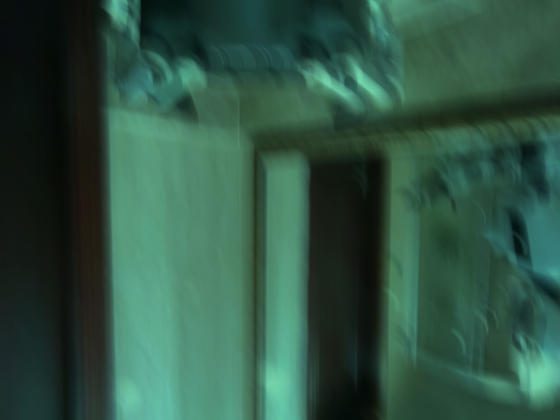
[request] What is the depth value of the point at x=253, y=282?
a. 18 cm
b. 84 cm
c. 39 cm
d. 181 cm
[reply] b
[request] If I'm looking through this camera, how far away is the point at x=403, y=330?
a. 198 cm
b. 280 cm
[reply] a
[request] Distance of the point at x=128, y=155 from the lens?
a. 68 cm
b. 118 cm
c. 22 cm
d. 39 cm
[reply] a
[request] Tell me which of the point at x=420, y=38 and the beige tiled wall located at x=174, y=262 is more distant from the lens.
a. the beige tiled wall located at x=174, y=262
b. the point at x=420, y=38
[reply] a
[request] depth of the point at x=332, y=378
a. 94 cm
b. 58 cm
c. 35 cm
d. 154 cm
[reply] d
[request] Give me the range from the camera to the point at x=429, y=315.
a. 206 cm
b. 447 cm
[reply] a
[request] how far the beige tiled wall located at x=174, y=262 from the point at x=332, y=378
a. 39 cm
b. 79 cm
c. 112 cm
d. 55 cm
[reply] c
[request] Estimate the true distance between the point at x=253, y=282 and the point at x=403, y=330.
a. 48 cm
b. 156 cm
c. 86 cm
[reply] b
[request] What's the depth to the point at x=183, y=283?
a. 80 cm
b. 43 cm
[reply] a
